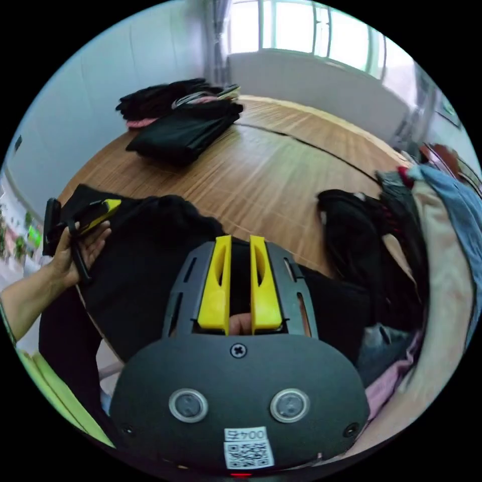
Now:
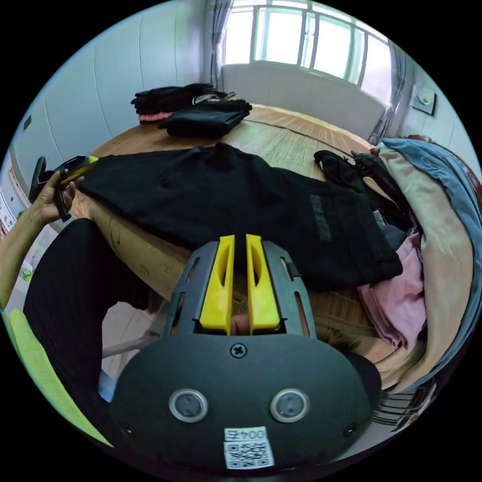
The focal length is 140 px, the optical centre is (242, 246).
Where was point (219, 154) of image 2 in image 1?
[161, 220]
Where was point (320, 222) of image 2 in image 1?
hidden
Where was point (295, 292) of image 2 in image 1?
on the gripper
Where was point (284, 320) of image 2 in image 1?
on the gripper
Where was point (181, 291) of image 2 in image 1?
on the gripper
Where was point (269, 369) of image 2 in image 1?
on the gripper
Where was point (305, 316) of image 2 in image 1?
on the gripper
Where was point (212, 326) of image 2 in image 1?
on the gripper
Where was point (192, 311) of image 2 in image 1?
on the gripper
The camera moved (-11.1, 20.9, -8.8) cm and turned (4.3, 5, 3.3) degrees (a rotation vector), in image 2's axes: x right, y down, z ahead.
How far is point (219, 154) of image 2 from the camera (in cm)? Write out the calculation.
In image 1: (161, 220)
Lens distortion: too large to triangulate
Estimated depth ≈ 30.7 cm
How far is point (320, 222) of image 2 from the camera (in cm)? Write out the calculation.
In image 1: hidden, so can't triangulate
Estimated depth ≈ 22.1 cm
